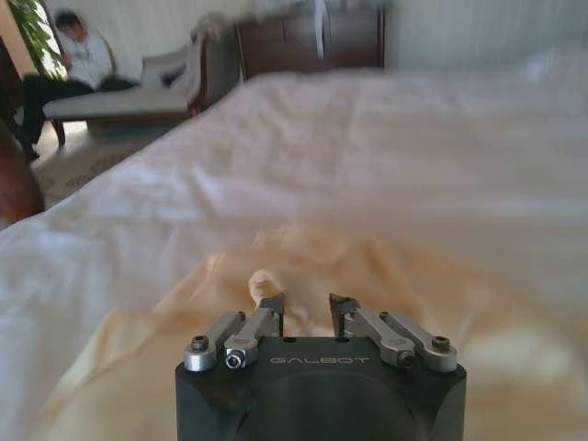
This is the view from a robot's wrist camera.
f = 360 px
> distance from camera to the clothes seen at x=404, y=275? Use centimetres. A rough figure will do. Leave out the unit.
32
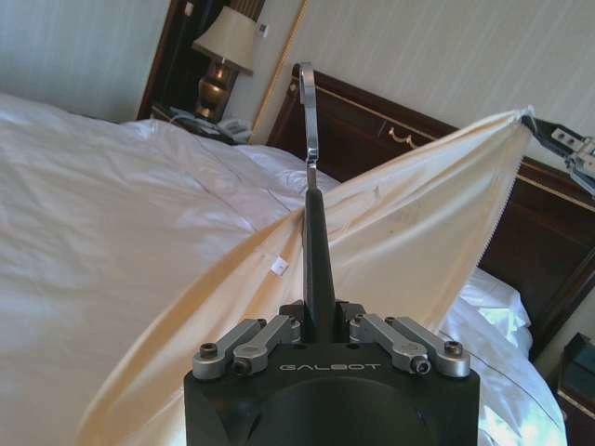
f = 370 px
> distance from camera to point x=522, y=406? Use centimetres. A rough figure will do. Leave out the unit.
76
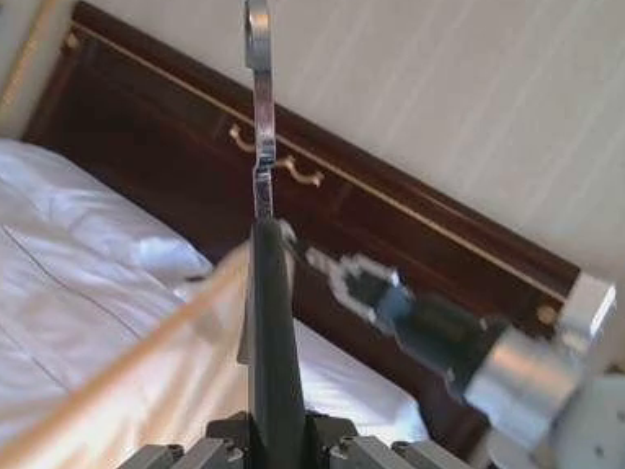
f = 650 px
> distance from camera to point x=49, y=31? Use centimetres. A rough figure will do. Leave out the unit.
242
